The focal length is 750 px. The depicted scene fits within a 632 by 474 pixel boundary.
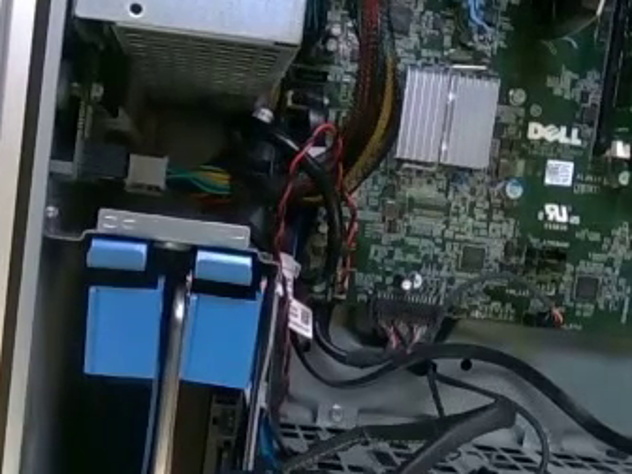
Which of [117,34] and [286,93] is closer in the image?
[117,34]

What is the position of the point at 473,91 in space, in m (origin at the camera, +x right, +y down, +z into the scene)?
(0.071, -0.067, 0.361)

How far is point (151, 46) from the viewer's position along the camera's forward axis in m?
0.222

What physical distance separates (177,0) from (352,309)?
0.203 meters

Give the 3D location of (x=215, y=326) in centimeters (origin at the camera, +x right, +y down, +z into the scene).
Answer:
(-3.0, 2.6, 21.6)

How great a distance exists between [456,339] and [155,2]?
0.789ft

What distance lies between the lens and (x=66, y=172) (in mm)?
217

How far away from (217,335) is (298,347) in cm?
15.0

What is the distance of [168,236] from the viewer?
213 millimetres

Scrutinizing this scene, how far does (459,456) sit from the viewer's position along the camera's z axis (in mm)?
352

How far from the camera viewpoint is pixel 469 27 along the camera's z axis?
36.6cm

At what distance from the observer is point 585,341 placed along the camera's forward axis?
0.397 meters

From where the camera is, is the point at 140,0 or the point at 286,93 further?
the point at 286,93

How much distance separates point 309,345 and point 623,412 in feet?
0.553

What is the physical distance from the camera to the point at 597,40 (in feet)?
1.241

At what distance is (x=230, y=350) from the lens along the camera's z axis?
21.7cm

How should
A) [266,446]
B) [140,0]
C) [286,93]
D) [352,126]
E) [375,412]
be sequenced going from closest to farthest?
[140,0]
[266,446]
[352,126]
[286,93]
[375,412]

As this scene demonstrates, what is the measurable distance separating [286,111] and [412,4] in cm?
7.9

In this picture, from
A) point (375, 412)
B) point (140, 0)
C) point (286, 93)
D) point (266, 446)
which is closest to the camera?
point (140, 0)

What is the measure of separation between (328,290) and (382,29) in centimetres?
12.7

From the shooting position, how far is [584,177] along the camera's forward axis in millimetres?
381

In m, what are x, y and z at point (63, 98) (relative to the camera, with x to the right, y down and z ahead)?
(-0.072, -0.040, 0.208)

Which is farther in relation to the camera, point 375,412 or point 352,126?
point 375,412
